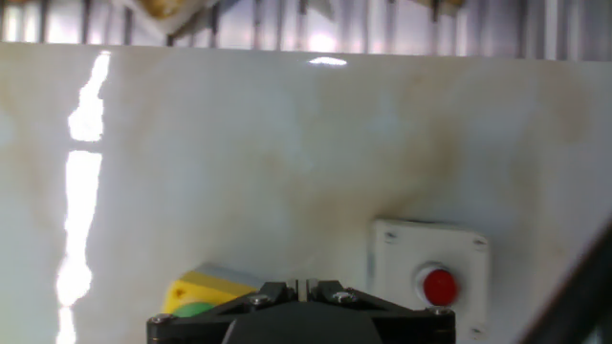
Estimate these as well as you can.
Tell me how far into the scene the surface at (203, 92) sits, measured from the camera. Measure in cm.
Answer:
39.2 cm
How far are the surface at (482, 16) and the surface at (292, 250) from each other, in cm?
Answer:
27.0 cm
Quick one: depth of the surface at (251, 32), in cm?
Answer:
39.6 cm
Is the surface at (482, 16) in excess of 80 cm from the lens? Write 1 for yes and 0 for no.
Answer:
0
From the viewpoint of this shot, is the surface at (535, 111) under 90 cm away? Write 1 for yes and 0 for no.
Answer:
1
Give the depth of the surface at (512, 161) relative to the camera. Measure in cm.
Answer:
38.0 cm
